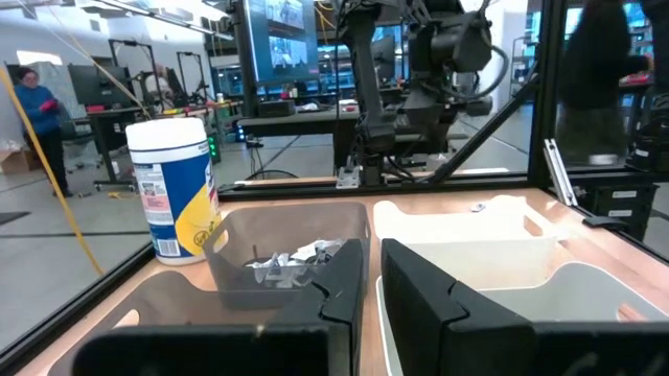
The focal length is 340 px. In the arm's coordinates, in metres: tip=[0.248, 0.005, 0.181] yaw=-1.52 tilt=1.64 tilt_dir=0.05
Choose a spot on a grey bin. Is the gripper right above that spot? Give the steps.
Grey bin: pixel (268, 230)
Spot straight below the gripper: below the picture
Gap right in the picture ~ -0.119 m
Gap up in the picture ~ 0.345 m
Picture right, in the arm's axes = (cos(yaw), sin(yaw)) = (cos(-1.52), sin(-1.52)) = (0.051, -0.999)
Picture up, in the arm's axes = (-sin(yaw), cos(yaw)) = (0.999, 0.051)
Move = gap right * picture right + gap up * picture up = -0.119 * (0.051, -0.999) + 0.345 * (0.999, 0.051) = (0.339, 0.136) m
Target = tip + move = (0.248, 0.005) + (0.339, 0.136) = (0.587, 0.141) m
Length of the move = sqrt(0.339**2 + 0.136**2) = 0.365 m
Lined up (within 0.02 m)? 0.365 >= 0.02, so no
